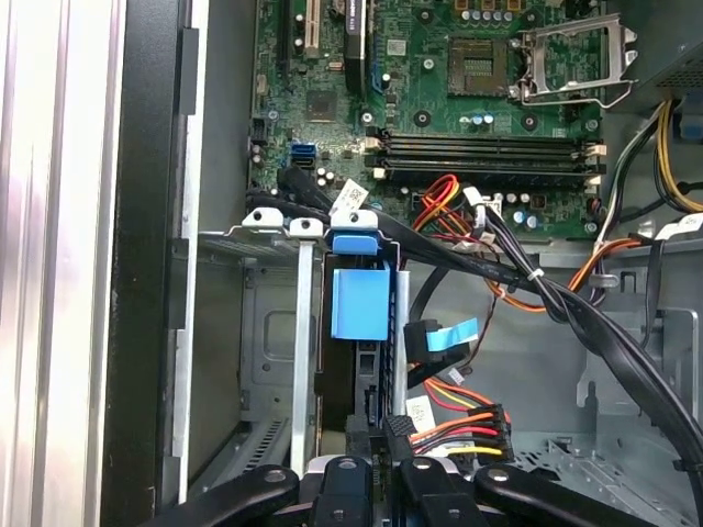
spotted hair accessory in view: nope
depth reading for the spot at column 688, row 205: 269 mm
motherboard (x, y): column 439, row 99
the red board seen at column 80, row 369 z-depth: not in view
